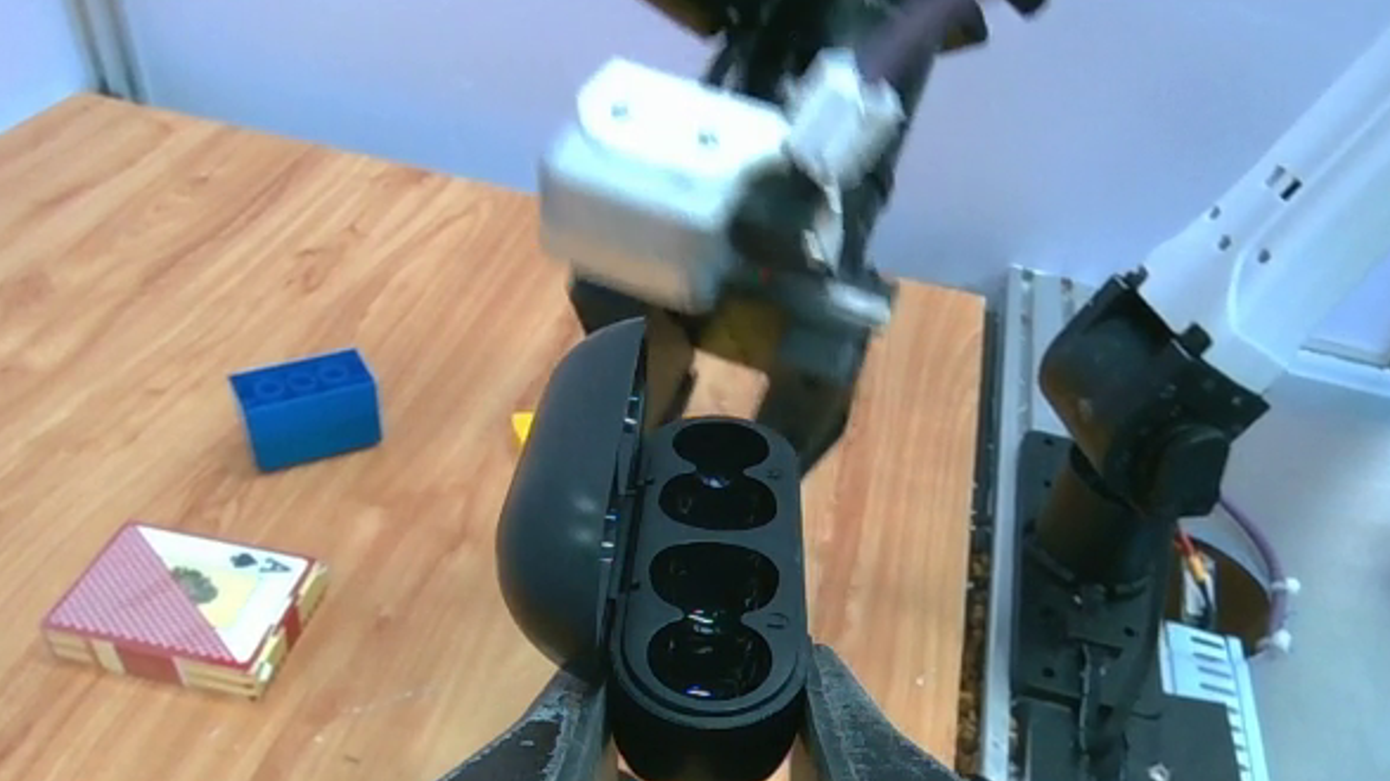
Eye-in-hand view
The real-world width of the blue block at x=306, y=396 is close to 6.2 cm.
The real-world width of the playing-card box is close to 9.4 cm.
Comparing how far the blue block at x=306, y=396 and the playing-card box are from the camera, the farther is the blue block.
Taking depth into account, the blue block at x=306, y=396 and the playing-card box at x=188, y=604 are 12.3 cm apart.
